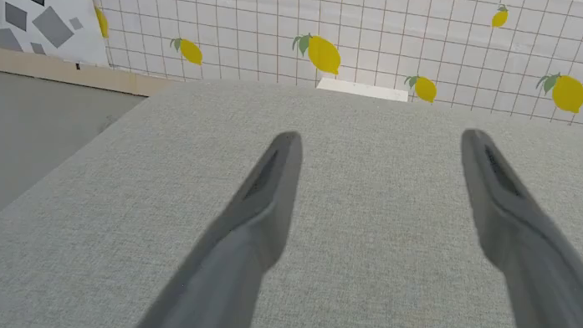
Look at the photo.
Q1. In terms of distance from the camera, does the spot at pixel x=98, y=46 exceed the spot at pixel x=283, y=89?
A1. yes

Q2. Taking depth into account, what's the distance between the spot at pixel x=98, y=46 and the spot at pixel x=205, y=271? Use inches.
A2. 48.6

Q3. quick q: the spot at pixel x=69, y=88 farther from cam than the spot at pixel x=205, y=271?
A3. yes

